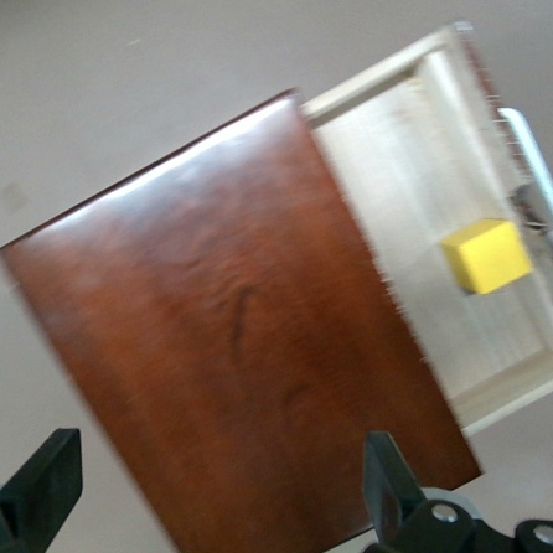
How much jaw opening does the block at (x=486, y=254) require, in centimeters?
6.3 cm
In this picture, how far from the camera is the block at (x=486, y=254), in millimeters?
407 mm
